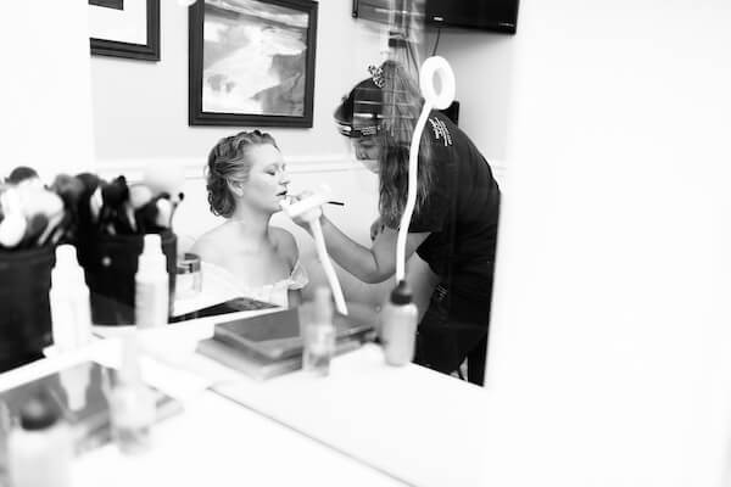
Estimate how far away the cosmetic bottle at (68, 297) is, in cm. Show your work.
Endpoints: (64, 244), (73, 349)
Physical size ≈ 16.8 cm
Size in the image = √((73 - 64)² + (349 - 244)²) = 105 px
Focal length ≈ 630 px
Distance from the camera = focal length · physical size / size in the image = 630 · 16.8 / 105 = 100.8 cm
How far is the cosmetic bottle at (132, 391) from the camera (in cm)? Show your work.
Endpoints: (126, 332), (137, 454)
Physical size ≈ 14.6 cm
Size in the image = √((137 - 126)² + (454 - 332)²) = 122 px
Distance from the camera = focal length · physical size / size in the image = 630 · 14.6 / 122 = 75.4 cm
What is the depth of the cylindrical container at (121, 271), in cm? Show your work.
Endpoints: (129, 234), (129, 325)
Physical size ≈ 14.7 cm
Size in the image = 325 - 234 = 91 px
Distance from the camera = focal length · physical size / size in the image = 630 · 14.7 / 91 = 101.8 cm
